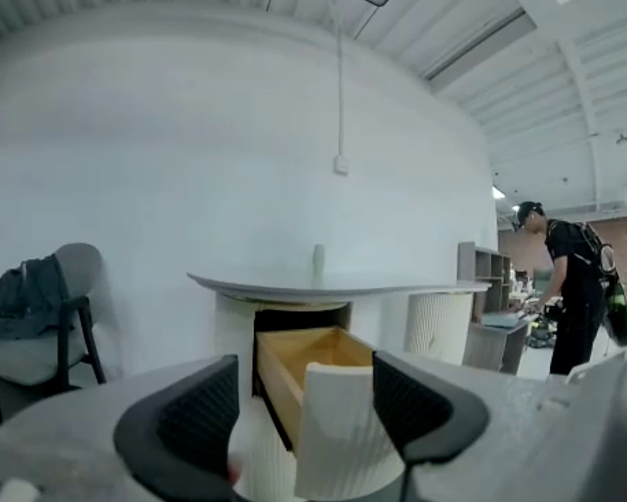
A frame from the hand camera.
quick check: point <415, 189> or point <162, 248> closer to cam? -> Point <162, 248>.
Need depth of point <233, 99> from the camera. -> About 854 mm.
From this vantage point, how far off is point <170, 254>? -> About 748 mm.
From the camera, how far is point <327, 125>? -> About 1050 mm.
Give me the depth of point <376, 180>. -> About 1160 mm.
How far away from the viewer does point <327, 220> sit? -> About 1025 mm.
